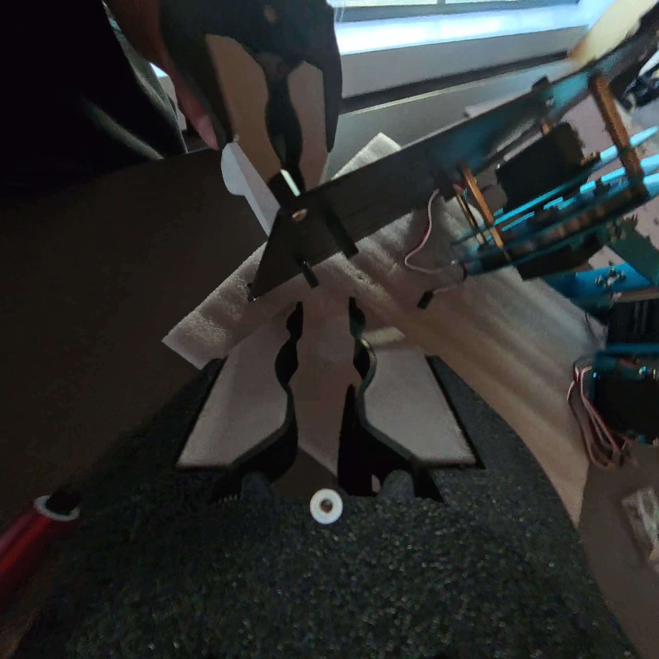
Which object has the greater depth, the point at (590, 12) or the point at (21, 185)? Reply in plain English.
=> Of the point at (590, 12) and the point at (21, 185), the one sitting further away is the point at (590, 12).
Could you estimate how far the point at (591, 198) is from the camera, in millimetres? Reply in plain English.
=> The camera sees the point at (591, 198) at a depth of 172 millimetres.
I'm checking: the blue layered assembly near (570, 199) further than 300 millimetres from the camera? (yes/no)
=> No
